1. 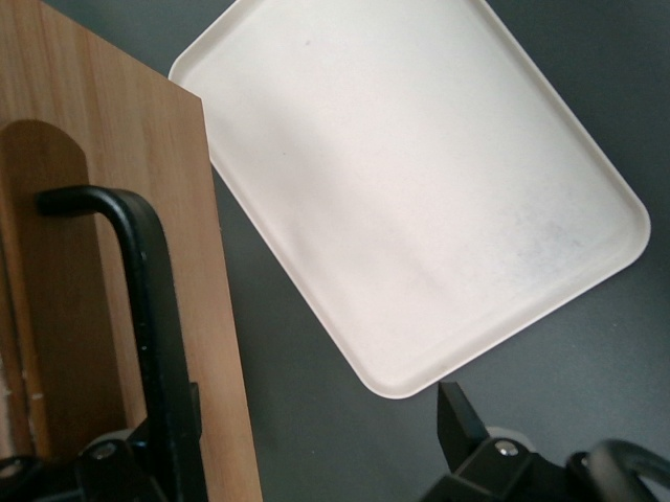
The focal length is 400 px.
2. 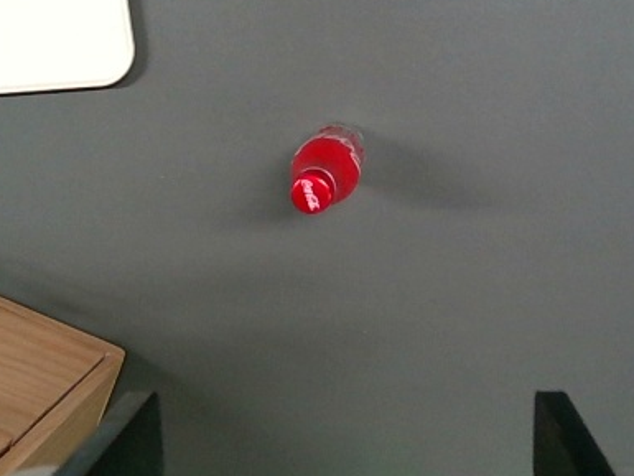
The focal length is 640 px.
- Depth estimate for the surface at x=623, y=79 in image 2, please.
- Approximately 55.0 cm.
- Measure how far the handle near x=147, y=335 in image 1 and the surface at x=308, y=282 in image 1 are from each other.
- Approximately 28.0 cm.
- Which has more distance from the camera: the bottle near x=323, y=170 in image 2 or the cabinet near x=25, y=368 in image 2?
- The cabinet.
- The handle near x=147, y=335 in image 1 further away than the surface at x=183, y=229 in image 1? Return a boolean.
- False
